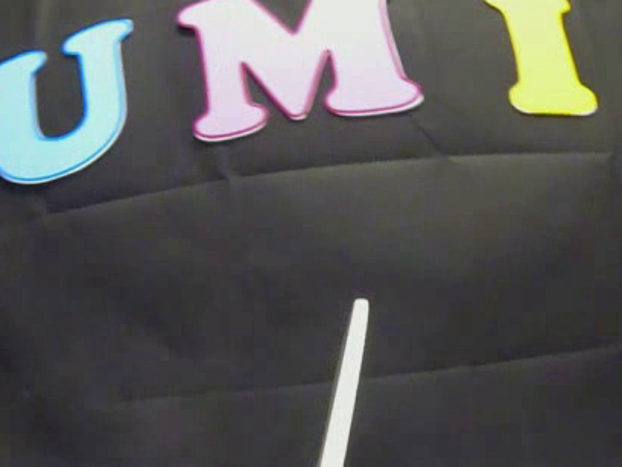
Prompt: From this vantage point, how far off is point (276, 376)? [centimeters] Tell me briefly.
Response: Along the camera's viewing axis, point (276, 376) is 85.0 centimeters out.

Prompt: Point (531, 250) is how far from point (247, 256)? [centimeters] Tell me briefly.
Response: The Euclidean distance from point (247, 256) to point (531, 250) measures 48.6 centimeters.

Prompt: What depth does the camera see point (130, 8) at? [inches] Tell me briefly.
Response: Point (130, 8) is at a depth of 31.4 inches.

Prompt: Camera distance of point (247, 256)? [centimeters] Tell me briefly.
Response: The depth of point (247, 256) is 82.4 centimeters.

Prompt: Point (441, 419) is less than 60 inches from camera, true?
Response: Yes

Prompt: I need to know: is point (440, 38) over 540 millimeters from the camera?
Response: Yes

